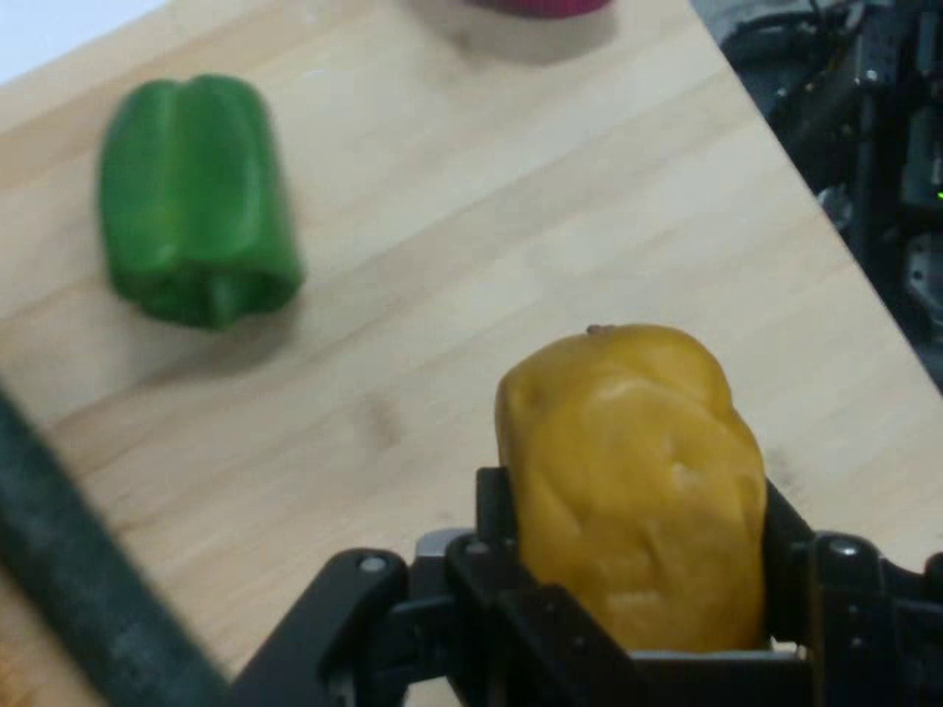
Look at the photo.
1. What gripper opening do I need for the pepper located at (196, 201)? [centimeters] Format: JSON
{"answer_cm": 6.4}
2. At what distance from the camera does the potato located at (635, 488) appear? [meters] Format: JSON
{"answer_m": 0.147}
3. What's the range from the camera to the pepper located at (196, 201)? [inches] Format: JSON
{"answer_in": 11.9}
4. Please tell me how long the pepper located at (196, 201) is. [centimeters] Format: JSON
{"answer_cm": 9.1}
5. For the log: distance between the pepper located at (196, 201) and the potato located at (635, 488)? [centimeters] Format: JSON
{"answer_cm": 21.1}
